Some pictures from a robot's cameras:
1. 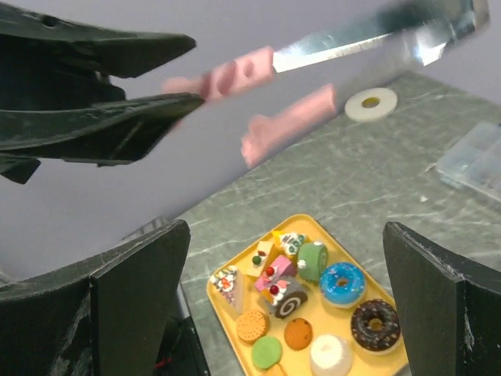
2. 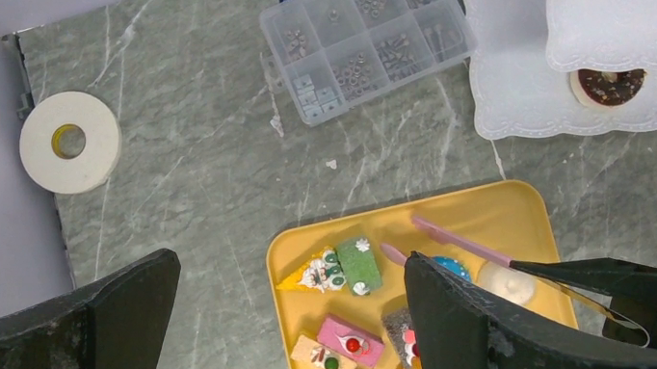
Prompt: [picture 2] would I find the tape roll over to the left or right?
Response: left

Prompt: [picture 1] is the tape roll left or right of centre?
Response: right

